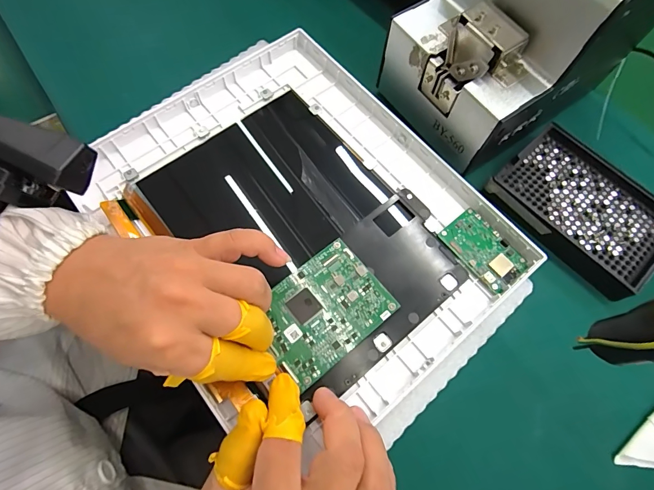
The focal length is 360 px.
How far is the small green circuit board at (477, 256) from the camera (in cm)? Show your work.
Endpoints: (453, 221), (514, 282)
Real size ≈ 6.9 cm
Apparent size = √((514 - 453)² + (282 - 221)²) = 86 px
Distance = focal length · real size / apparent size = 360 · 6.9 / 86 = 28.9 cm
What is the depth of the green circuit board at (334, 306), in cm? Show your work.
Endpoints: (277, 363), (374, 275)
Real size ≈ 9.4 cm
Apparent size = √((374 - 277)² + (363 - 275)²) = 131 px
Distance = focal length · real size / apparent size = 360 · 9.4 / 131 = 25.8 cm
